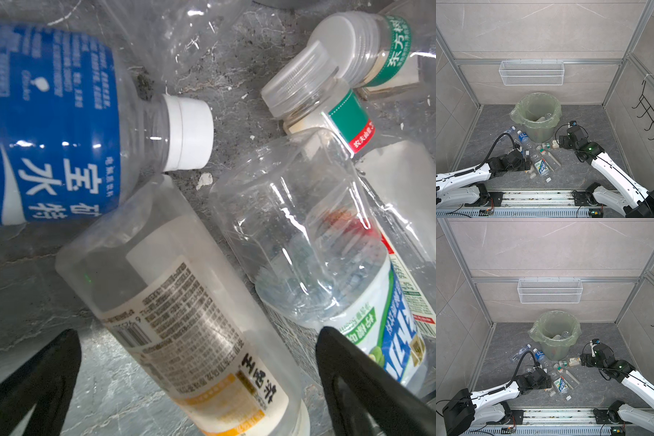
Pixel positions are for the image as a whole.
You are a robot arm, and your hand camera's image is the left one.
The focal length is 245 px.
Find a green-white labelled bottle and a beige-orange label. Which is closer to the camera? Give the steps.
Green-white labelled bottle: pixel (341, 264), depth ≈ 11.5 cm
Beige-orange label: pixel (183, 309), depth ≈ 8.9 cm
Comparison: 8.9 < 11.5
Closer: beige-orange label
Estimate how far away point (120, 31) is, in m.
0.134
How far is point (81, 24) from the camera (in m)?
0.127
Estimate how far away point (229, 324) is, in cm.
9.8
